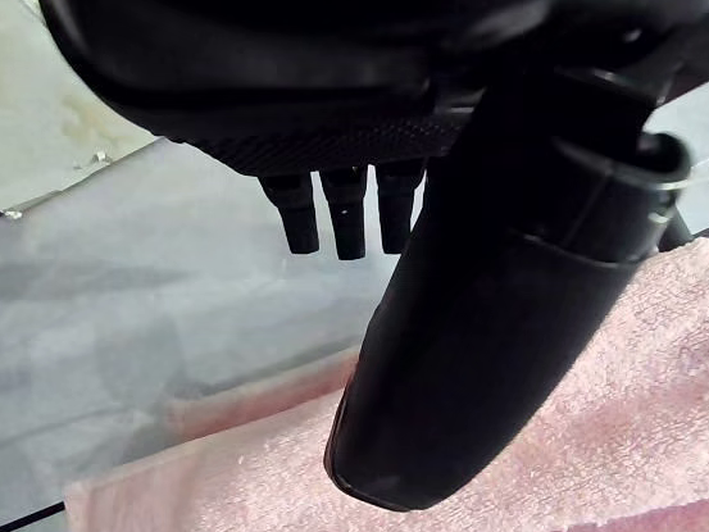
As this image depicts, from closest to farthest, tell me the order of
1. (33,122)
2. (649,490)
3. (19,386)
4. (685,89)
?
(685,89)
(649,490)
(33,122)
(19,386)

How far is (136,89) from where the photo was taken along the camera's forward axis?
0.050m

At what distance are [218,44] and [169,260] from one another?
251mm

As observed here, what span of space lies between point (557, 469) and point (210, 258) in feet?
0.760

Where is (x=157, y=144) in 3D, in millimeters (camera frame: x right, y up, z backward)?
(-137, 84, -288)

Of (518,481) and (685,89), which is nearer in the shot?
(685,89)

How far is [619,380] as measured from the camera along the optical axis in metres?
0.154

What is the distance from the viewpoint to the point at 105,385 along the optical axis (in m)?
0.263

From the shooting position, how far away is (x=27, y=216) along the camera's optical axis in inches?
11.69

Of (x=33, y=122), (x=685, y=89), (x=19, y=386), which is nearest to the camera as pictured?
(x=685, y=89)

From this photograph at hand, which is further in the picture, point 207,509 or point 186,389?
point 186,389

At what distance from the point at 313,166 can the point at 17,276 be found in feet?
1.038

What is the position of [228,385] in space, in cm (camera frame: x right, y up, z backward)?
(-8.0, -7.7, -24.9)

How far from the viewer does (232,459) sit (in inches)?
6.64

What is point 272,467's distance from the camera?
0.526 feet

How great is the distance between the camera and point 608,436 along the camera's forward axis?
0.154 meters

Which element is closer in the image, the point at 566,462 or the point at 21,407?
the point at 566,462

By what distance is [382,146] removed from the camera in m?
0.067

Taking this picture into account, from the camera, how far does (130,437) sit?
252mm

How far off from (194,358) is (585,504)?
22.9 centimetres

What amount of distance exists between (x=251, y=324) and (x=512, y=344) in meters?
0.226

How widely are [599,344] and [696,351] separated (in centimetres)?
4.4

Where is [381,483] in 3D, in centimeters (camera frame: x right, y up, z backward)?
(0.5, -3.9, -6.6)
